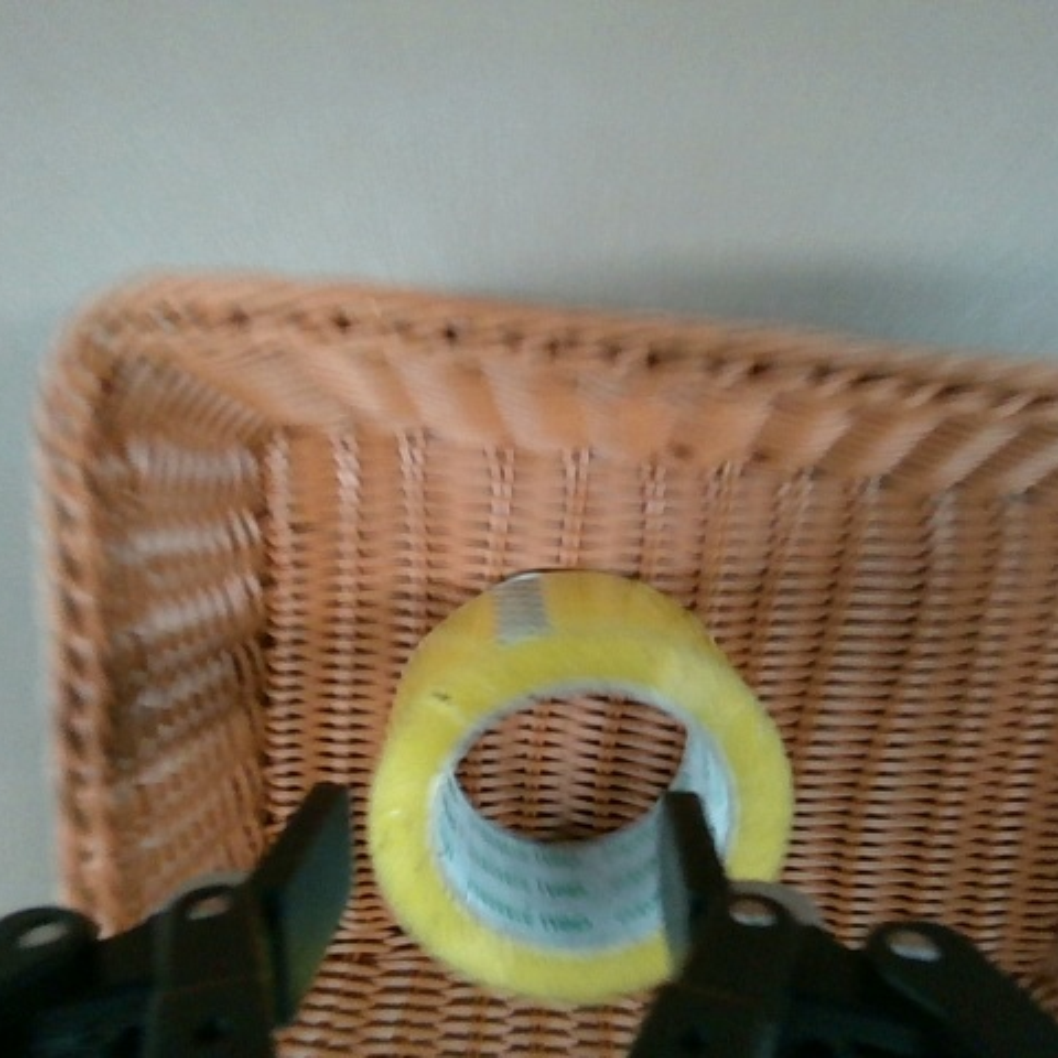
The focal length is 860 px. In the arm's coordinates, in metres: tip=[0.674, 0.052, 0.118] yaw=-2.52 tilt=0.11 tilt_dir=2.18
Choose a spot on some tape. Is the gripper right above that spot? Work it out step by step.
Tape: pixel (583, 686)
Going straight down, the gripper lands at: (526, 659)
Offset right in the picture ≈ 0.018 m
Offset up in the picture ≈ 0.014 m (measured parallel to the ground, though from here the point appears below the landing spot)
Picture right, in the arm's axes = (cos(yaw), sin(yaw)) = (cos(-2.52), sin(-2.52)) = (-0.813, -0.582)
Picture up, in the arm's axes = (-sin(yaw), cos(yaw)) = (0.582, -0.813)
Move = offset right × picture right + offset up × picture up = 0.018 × (-0.813, -0.582) + 0.014 × (0.582, -0.813) = (-0.006, -0.022) m
Target = tip + move = (0.674, 0.052) + (-0.006, -0.022) = (0.668, 0.030) m
Distance to move = √((-0.006)² + (-0.022)²) = 0.023 m
Lined up (within 0.02 m)? 0.023 ≥ 0.02, so no
